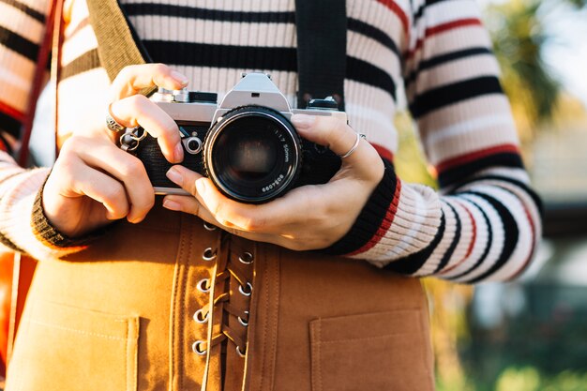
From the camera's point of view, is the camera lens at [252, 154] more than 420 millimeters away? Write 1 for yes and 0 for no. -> 1
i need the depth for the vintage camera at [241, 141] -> 604 millimeters
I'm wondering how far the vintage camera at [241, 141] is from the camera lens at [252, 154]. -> 12 millimeters
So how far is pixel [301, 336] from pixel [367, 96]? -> 192 millimeters
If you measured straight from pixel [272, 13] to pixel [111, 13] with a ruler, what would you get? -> 116 millimeters
